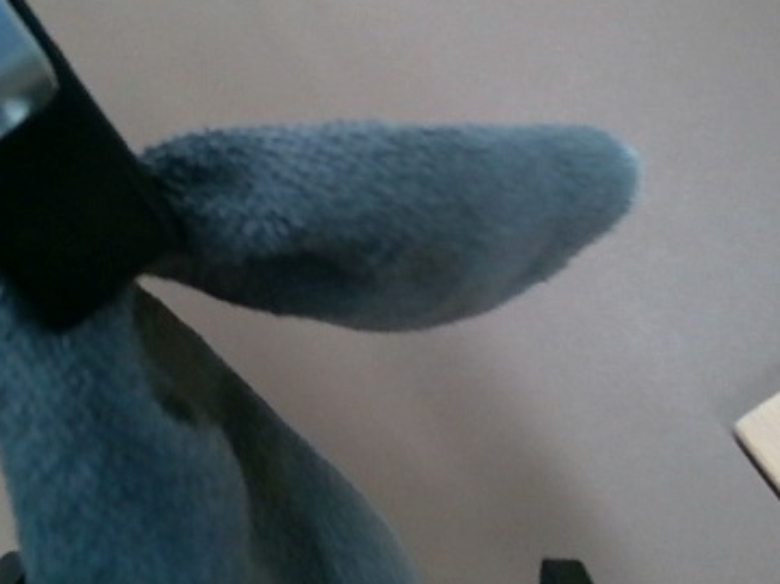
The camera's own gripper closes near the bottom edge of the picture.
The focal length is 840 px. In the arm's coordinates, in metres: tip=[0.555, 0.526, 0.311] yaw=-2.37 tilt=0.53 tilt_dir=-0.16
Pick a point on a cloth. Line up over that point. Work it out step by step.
Cloth: pixel (225, 572)
Where the gripper would land: (302, 574)
Error right in the picture ≈ 0.006 m (as if seen from straight overhead; perspective puts the point's pixel left of the landing spot)
Error up in the picture ≈ 0.002 m
Picture right, in the arm's axes = (cos(yaw), sin(yaw)) = (cos(-2.37), sin(-2.37)) = (-0.717, -0.697)
Picture up, in the arm's axes = (-sin(yaw), cos(yaw)) = (0.697, -0.717)
Move = error right × picture right + error up × picture up = 0.006 × (-0.717, -0.697) + 0.002 × (0.697, -0.717) = (-0.003, -0.006) m
Target = tip + move = (0.555, 0.526) + (-0.003, -0.006) = (0.552, 0.520) m
Length of the move = √((-0.003)² + (-0.006)²) = 0.007 m
Lined up before moving (within 0.02 m)? 0.007 < 0.02, so yes
